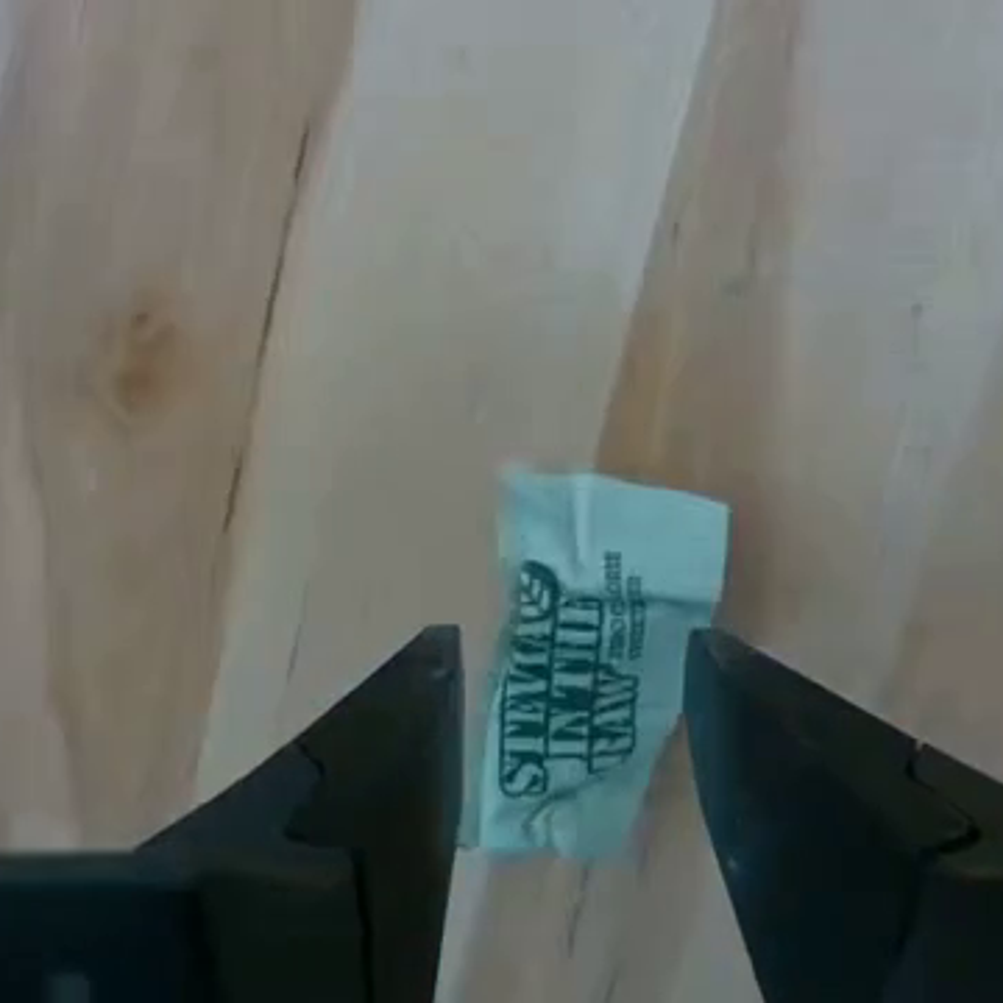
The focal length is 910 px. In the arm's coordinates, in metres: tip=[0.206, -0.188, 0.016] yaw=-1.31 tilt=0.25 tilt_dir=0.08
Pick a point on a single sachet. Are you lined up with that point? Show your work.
Single sachet: pixel (600, 653)
Where the gripper would land: (576, 661)
Gap right in the image ≈ 0.002 m
Gap up in the image ≈ 0.001 m
Image right, in the arm's axes = (cos(yaw), sin(yaw)) = (cos(-1.31), sin(-1.31)) = (0.258, -0.966)
Image up, in the arm's axes = (-sin(yaw), cos(yaw)) = (0.966, 0.258)
Move = gap right × image right + gap up × image up = 0.002 × (0.258, -0.966) + 0.001 × (0.966, 0.258) = (0.001, -0.002) m
New position = tip + move = (0.206, -0.188) + (0.001, -0.002) = (0.207, -0.190) m
Length of the move = √(0.001² + (-0.002)²) = 0.002 m
Lined up (within 0.02 m)? 0.002 < 0.02, so yes
